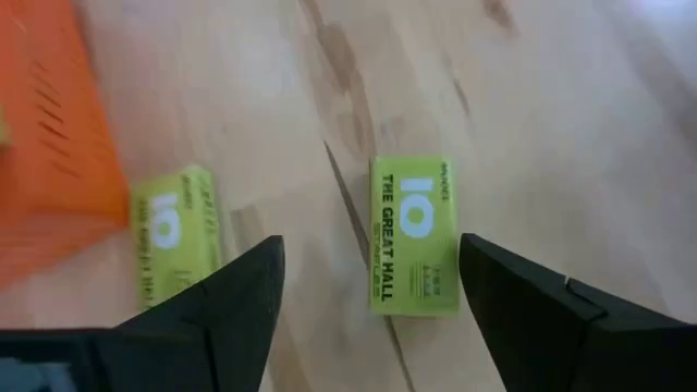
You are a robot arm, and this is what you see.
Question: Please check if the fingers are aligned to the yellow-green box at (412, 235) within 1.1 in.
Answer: Yes.

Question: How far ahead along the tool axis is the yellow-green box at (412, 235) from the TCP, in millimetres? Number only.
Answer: 7

